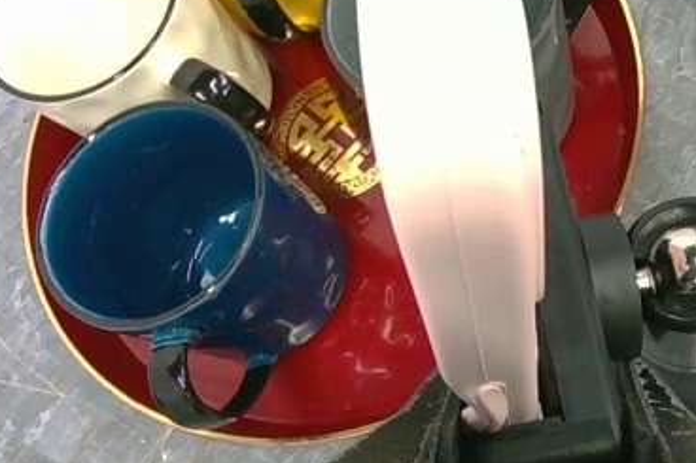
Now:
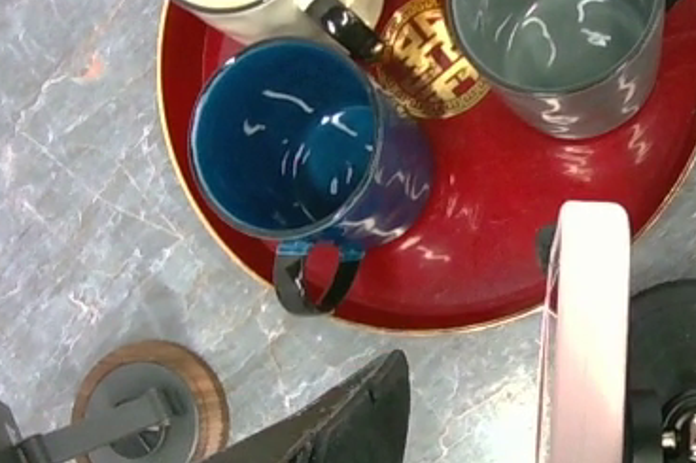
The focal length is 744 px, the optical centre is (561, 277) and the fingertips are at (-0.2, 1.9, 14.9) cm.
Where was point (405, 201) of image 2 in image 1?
[317, 294]
